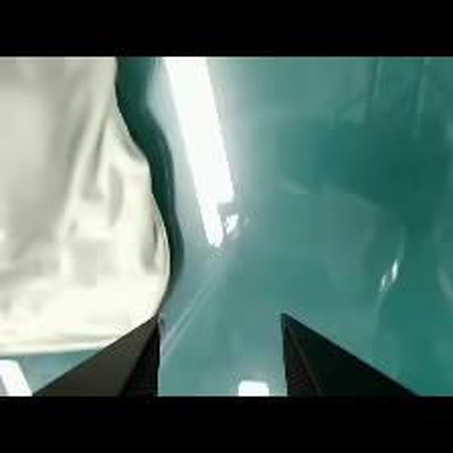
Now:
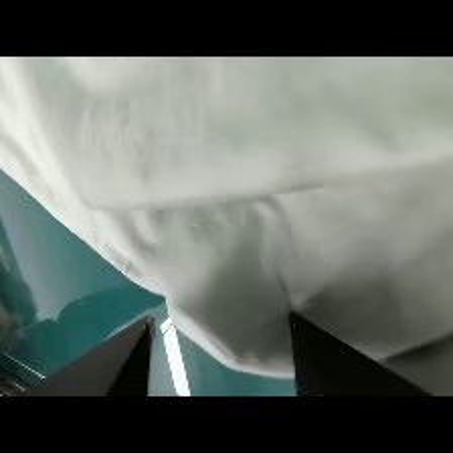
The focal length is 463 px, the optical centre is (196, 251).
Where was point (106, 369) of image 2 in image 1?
on the gripper
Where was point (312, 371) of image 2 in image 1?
on the gripper
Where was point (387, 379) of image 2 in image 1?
on the gripper
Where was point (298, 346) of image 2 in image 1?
on the gripper
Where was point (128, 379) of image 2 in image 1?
on the gripper
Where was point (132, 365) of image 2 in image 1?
on the gripper
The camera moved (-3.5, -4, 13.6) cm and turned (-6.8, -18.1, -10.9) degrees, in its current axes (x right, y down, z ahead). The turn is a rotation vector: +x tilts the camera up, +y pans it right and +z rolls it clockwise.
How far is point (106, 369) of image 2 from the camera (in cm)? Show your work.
Same point in image 1: it moves with the camera, so can't triangulate
Depth ≈ 12.2 cm
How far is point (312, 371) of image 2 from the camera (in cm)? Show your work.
Same point in image 1: it moves with the camera, so can't triangulate
Depth ≈ 13.5 cm
